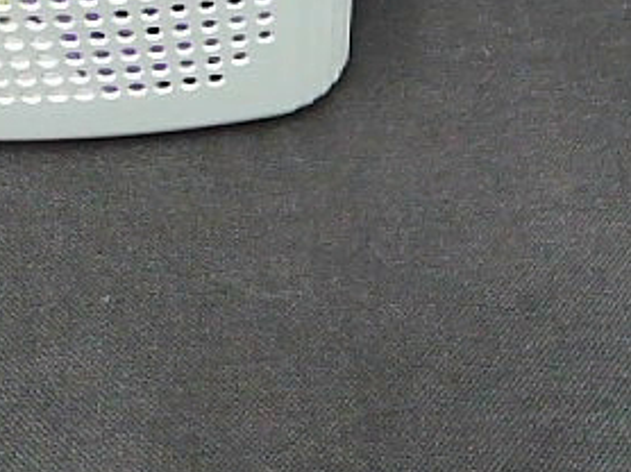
[request] the depth at point (418, 336) (cm)? No need to be exact.
[reply] 39
[request] For this image, determine the depth of point (318, 321). Report lengths in cm. No need to be exact.
[reply] 40
[request] Point (146, 327) — depth (cm)? No need to be exact.
[reply] 40
[request] What is the distance between the camera and point (584, 259) (cm)? No need to be exact.
[reply] 41
[request] Would you say point (380, 221) sits under 20 cm away from the camera? (yes/no)
[reply] no
